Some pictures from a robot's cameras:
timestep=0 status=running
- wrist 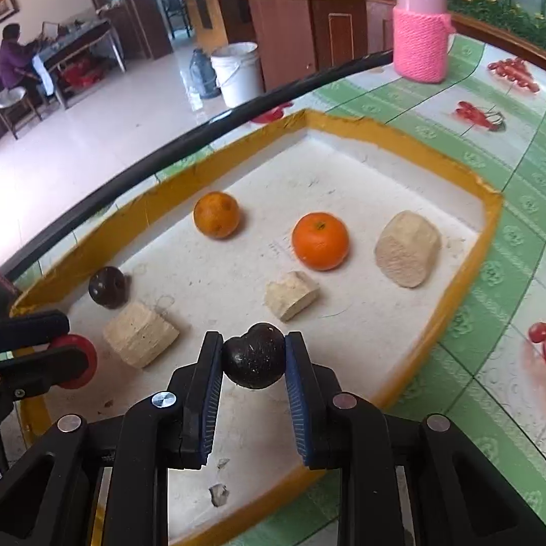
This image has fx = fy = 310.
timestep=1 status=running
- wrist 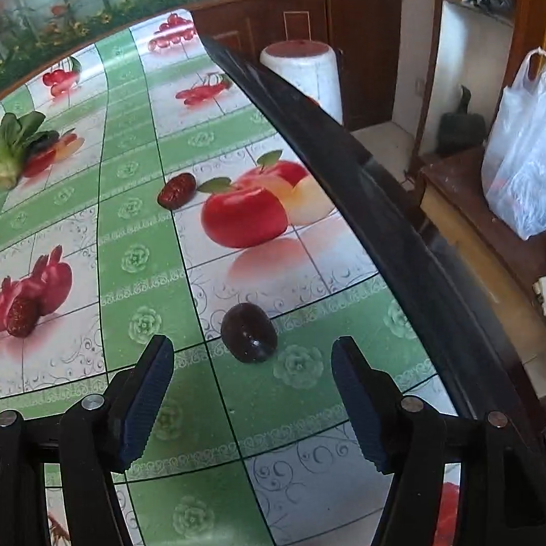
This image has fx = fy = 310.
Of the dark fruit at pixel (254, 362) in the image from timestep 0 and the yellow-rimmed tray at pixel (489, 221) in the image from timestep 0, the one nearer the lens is the dark fruit.
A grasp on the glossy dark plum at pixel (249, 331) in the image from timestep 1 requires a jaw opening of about 0.024 m.
